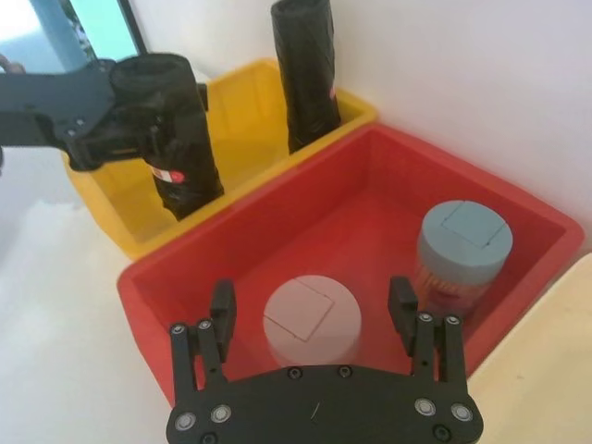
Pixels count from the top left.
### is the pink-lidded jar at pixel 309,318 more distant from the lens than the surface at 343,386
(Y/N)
Y

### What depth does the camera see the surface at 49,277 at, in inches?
12.8 in

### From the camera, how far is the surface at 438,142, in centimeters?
30.2 cm

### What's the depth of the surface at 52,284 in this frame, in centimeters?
32.0 cm

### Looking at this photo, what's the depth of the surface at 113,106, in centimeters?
21.0 cm

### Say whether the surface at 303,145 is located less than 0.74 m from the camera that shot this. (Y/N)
Y

